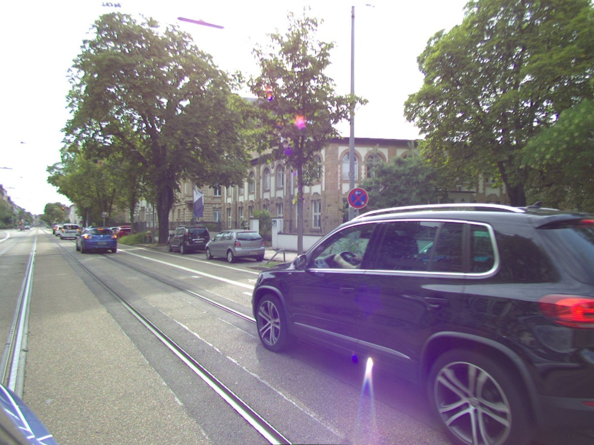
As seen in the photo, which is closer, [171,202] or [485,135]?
[485,135]

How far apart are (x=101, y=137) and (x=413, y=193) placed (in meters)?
22.2

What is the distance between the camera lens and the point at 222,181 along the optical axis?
24.0 metres

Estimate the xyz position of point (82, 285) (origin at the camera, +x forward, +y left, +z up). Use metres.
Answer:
(9.58, 5.43, -1.56)

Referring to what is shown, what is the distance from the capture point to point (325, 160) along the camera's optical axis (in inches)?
1117

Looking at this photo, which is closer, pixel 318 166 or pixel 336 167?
pixel 318 166

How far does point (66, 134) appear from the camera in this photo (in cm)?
2739

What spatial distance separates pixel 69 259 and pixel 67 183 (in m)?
41.4

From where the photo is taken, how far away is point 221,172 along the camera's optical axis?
2363 cm

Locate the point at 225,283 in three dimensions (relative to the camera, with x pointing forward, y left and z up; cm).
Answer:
(1016, 194, -161)

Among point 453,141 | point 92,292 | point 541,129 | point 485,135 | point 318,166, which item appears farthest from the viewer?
point 453,141

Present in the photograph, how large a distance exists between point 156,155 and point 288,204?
1131 cm

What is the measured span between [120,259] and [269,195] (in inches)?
736

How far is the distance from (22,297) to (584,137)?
733 inches

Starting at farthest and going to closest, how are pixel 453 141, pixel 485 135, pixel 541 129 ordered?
pixel 453 141
pixel 485 135
pixel 541 129

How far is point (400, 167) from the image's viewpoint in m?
22.2

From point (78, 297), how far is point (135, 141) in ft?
76.8

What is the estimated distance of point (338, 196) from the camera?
2780cm

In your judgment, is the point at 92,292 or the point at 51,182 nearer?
the point at 92,292

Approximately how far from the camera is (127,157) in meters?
28.3

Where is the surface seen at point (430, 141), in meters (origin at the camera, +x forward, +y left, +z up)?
(24.09, -8.78, 5.18)

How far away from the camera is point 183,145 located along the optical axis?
90.7 ft

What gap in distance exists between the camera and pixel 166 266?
14755 millimetres
